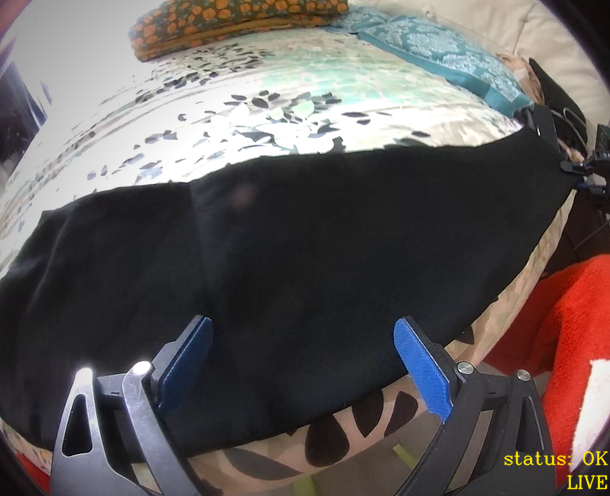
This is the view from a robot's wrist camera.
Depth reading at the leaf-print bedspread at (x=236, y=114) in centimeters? 26.4
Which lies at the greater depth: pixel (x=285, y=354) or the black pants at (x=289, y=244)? black pants at (x=289, y=244)
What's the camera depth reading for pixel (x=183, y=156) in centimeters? 21.7
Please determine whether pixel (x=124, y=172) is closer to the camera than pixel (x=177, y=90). Yes
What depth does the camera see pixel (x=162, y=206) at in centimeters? 15.9
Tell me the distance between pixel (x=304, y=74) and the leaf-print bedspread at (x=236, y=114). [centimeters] 20.5
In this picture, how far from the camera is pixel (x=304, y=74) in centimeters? 35.8
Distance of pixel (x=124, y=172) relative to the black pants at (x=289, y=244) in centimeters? 22.9
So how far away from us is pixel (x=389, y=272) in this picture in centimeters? 14.7
